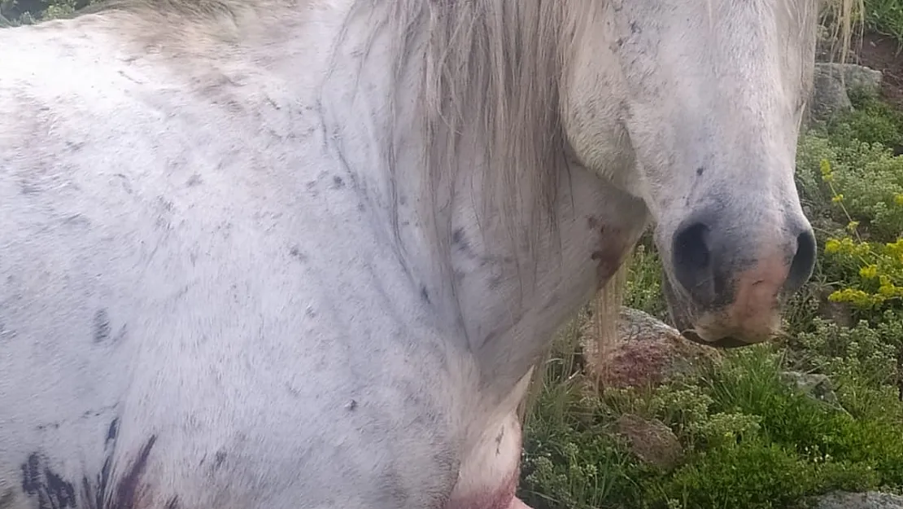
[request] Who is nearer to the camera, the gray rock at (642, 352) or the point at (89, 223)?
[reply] The point at (89, 223) is closer.
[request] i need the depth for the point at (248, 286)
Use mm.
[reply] Depth: 1600 millimetres.
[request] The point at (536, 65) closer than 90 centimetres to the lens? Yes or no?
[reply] No
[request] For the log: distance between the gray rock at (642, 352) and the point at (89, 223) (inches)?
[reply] Close to 58.9 inches.
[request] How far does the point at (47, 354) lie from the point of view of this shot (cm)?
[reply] 158.3 centimetres, roughly.
